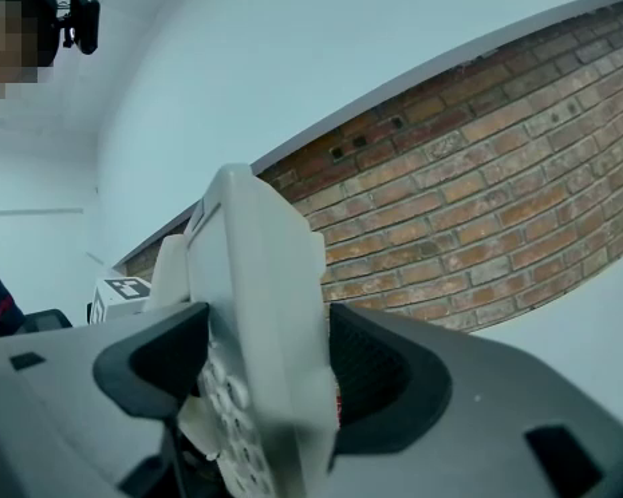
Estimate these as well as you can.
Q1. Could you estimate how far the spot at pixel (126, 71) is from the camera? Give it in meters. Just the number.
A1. 0.885

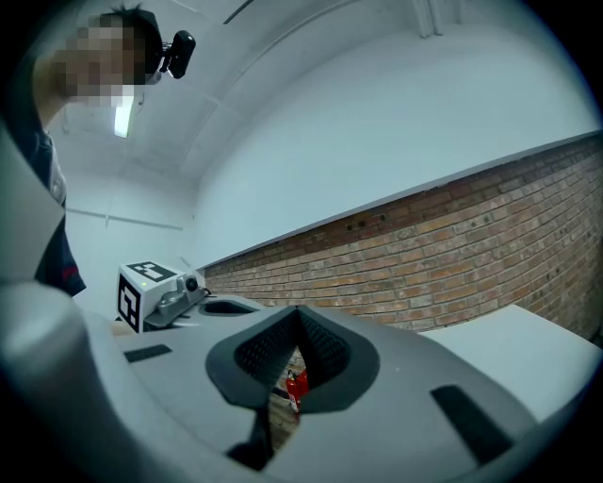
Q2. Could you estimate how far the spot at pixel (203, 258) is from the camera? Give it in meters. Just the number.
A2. 1.723

